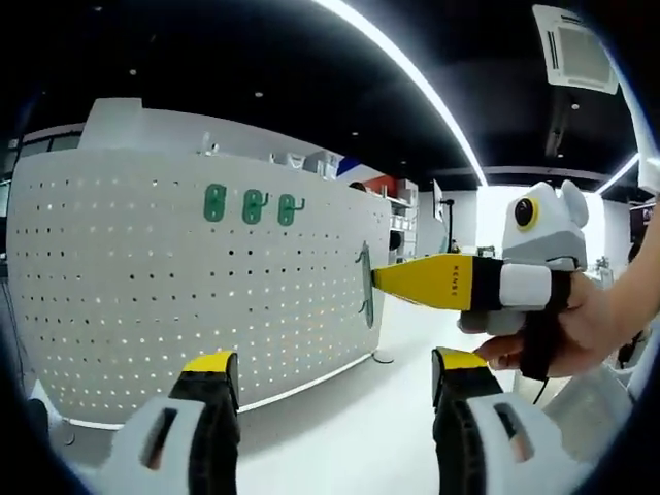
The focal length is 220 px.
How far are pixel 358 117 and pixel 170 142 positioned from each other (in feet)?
8.138

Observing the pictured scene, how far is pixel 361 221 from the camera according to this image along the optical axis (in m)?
0.409

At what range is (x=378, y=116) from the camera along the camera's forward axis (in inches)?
101.05

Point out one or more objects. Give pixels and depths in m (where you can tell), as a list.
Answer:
- white perforated mounting plate (175, 299): 0.199 m
- green hook assembly (366, 286)

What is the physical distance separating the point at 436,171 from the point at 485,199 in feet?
5.109

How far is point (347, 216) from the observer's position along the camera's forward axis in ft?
1.246

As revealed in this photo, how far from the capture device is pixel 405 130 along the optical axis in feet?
9.460

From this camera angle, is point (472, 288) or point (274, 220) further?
point (274, 220)

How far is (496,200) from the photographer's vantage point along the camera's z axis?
418.1cm

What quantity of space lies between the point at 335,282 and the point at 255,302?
15.0 cm

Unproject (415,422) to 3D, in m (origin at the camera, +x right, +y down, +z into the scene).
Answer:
(0.131, 0.272, 0.251)

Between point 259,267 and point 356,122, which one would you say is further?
point 356,122

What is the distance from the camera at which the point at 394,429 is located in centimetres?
24.2

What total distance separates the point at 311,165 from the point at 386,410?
2909 millimetres

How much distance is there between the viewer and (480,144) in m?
2.922

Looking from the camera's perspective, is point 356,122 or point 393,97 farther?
point 356,122

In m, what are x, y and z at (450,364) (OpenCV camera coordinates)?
(0.058, 0.056, 0.086)

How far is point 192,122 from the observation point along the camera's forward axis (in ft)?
6.368
